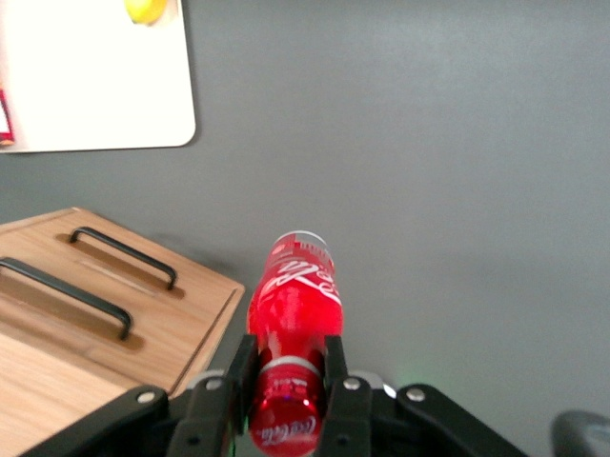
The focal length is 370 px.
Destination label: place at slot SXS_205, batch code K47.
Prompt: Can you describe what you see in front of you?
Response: A gripper is around a red Coca-Cola bottle or can on a grey surface, with a wooden unit with black handles at the left and a white board holding something yellow at the top left.

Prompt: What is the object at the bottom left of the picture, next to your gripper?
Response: It is a light wooden cabinet or drawer unit with black handles.

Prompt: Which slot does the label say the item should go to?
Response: Slot SXS_205.

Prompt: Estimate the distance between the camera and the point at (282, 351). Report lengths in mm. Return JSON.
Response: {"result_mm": 140}

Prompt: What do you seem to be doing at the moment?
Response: I seem to be grasping a red Coca-Cola drink, perhaps to pick it up or put it down.

